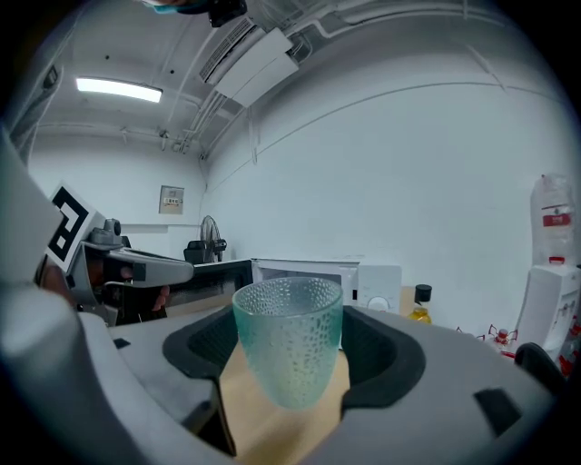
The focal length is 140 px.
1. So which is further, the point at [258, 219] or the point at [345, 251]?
The point at [258, 219]
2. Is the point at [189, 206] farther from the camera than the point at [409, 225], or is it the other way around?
The point at [189, 206]
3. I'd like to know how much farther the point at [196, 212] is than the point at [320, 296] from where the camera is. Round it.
88 in
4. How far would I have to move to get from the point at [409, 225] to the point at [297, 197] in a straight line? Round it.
33 in
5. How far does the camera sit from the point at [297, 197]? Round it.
44 in
